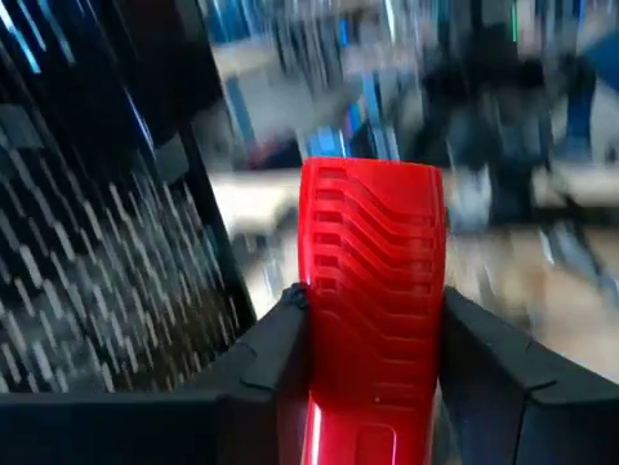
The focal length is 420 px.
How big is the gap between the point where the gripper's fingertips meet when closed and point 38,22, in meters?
0.25

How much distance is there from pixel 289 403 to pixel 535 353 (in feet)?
0.14

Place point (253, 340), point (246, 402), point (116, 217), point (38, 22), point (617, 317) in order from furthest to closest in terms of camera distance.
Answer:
point (617, 317) → point (116, 217) → point (38, 22) → point (253, 340) → point (246, 402)

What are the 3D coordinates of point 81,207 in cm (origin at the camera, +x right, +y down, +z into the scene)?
(-14.8, -1.6, 28.4)

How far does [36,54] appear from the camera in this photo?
248 millimetres

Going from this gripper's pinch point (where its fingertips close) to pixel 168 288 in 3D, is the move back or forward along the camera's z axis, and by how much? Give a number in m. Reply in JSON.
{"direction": "forward", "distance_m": 0.246}

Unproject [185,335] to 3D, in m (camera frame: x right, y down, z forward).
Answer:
(-0.109, 0.090, 0.376)

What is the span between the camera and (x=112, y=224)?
0.30 meters

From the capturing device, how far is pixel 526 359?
6.6 centimetres

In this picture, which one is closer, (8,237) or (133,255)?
(8,237)

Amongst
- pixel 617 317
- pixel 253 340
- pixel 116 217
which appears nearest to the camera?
pixel 253 340

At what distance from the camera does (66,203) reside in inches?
10.76

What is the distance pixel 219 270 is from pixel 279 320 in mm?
333

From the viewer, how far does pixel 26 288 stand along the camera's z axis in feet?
0.83

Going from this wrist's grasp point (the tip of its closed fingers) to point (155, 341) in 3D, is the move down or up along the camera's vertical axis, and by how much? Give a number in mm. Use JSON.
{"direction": "down", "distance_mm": 68}

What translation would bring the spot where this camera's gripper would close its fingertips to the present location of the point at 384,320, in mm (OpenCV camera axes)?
(-3, -2, -23)

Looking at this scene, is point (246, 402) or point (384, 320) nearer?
point (246, 402)

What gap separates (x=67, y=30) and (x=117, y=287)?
16.7 centimetres

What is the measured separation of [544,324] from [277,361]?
429mm

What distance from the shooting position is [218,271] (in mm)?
406

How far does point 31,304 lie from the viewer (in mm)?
256

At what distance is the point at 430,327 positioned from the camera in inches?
3.36

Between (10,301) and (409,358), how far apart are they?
24.7 cm

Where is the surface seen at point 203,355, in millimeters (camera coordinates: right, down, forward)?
(-99, 116, 400)

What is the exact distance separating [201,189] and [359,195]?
30.7 centimetres

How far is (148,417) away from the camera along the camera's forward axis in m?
0.04

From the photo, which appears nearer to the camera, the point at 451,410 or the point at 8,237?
the point at 451,410
